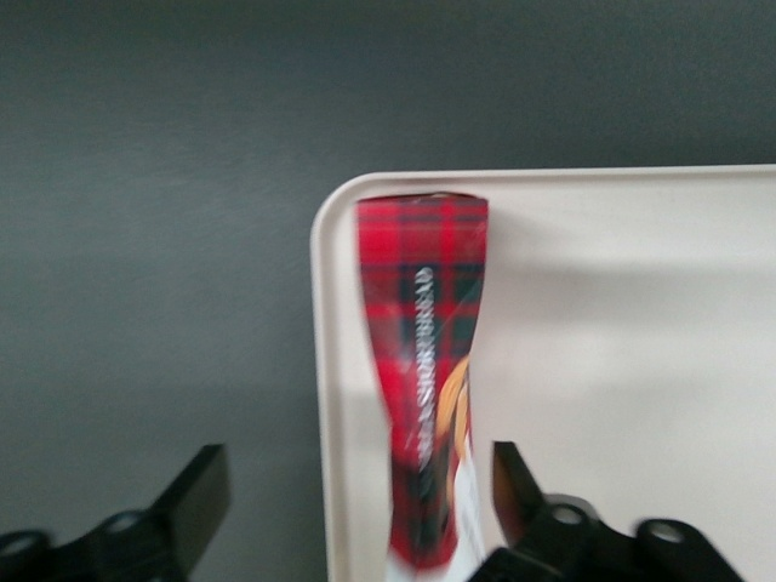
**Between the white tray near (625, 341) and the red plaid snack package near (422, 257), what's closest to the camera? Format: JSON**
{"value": "red plaid snack package"}

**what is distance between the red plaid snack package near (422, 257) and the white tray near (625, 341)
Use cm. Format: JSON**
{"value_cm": 16}

